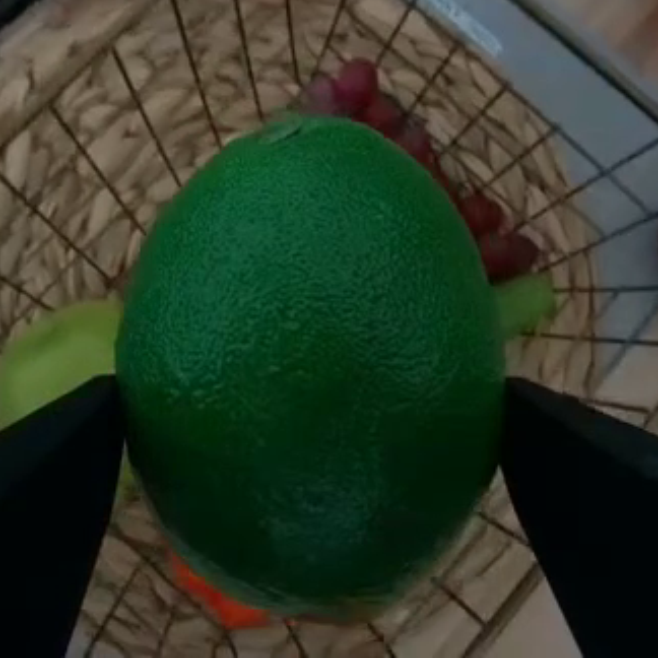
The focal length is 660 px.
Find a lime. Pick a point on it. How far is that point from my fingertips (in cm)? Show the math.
Where the fingertips would meet: pixel (319, 413), depth: about 11.0 cm
Lime: pixel (311, 358), depth: about 8.7 cm
Ahead = object depth - fingertip depth = 8.7 - 11.0 = -2.3 cm
Right of the fingertips: about -0.3 cm
Down from the fingertips: about -1.1 cm
Distance = sqrt(ahead^2 + right^2 + down^2) = sqrt((-2.3)^2 + (-0.3)^2 + (-1.1)^2) = 2.6 cm
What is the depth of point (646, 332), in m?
0.354
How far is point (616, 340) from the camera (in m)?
0.346
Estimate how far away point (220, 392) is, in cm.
8.9
